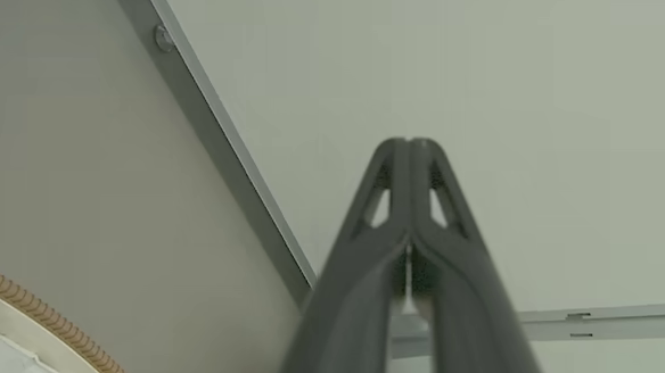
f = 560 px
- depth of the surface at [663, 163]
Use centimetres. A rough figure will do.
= 61
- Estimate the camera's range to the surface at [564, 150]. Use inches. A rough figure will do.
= 25
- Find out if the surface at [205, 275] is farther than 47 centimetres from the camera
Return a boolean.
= True
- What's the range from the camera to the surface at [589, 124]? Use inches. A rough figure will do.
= 24
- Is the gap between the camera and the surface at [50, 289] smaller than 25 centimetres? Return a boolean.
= False
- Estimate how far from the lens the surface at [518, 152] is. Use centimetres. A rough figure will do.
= 66
